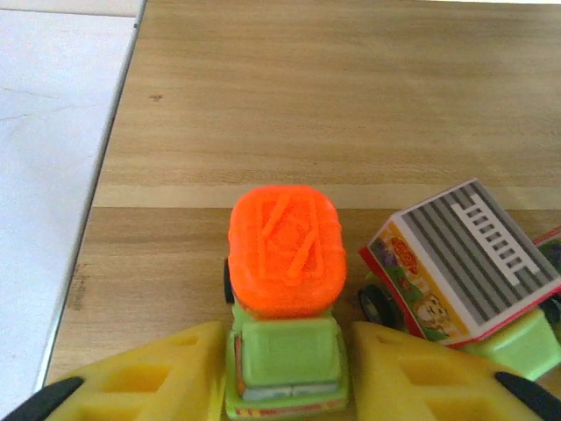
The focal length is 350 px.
Prompt: What's the additional depth of the surface at column 90, row 348 compared with the orange-topped green truck near column 285, row 264? Use centimetres.
Response: 2.8 centimeters

Prompt: Depth reading at the grey-striped truck near column 465, row 258? Use centimetres.
Response: 7.2 centimeters

Prompt: Is the gap between the camera and the surface at column 127, row 316 smaller than 5.4 centimeters? True or false?
Response: False

Prompt: Please report the distance between the lens and the surface at column 482, row 316. Use centimetres.
Response: 6.7 centimeters

Prompt: closer to camera: the surface at column 37, row 298 or the surface at column 143, row 173?
Response: The surface at column 143, row 173

Prompt: Tell me the distance from the camera to the surface at column 484, row 95. Use centimetres.
Response: 14.2 centimeters

Prompt: Determine the distance from the grey-striped truck near column 465, row 258 to the orange-topped green truck near column 285, row 264. Use centimetres.
Response: 3.8 centimeters

